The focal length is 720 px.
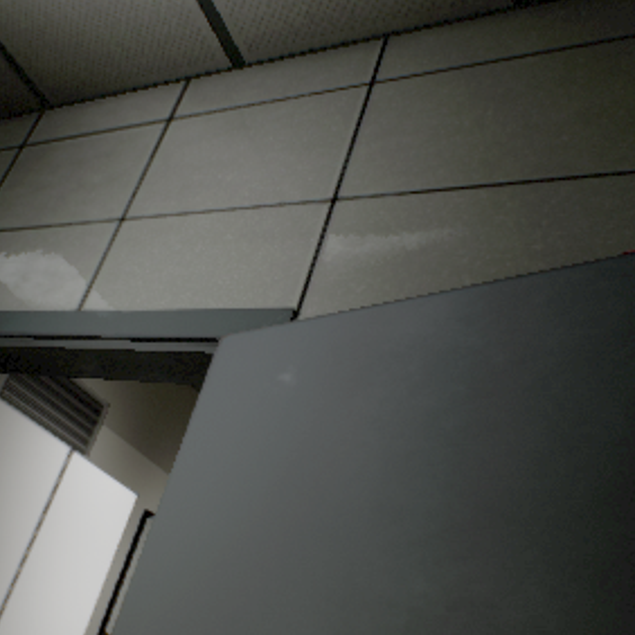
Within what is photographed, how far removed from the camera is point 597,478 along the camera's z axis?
1.04 m

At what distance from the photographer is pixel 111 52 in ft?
9.22

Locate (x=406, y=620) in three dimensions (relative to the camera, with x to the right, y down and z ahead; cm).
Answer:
(13, 46, 108)

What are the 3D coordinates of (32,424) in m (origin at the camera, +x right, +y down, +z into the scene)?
(-1.33, 0.50, 3.21)

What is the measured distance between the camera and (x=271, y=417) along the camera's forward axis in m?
1.54

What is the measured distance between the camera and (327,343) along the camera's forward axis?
61.7 inches

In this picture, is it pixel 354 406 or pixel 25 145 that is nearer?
pixel 354 406

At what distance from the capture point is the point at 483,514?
3.65 feet

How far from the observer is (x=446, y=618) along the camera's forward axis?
105 centimetres

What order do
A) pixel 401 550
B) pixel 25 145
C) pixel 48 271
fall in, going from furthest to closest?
pixel 25 145
pixel 48 271
pixel 401 550

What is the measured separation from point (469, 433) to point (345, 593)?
335mm

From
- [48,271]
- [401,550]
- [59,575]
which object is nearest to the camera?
[401,550]

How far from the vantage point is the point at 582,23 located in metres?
2.17

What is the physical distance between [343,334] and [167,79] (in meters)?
1.76

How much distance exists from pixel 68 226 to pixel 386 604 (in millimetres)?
1972

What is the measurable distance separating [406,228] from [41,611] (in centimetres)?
258

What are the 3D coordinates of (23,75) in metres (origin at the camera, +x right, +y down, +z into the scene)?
(-1.27, -1.03, 3.05)

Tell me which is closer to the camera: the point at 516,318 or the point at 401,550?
the point at 401,550

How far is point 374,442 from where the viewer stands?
133cm

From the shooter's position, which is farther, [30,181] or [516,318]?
[30,181]

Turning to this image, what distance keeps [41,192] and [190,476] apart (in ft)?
5.58

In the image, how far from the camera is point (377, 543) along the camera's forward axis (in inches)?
47.0

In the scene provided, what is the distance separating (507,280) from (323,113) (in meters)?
1.24
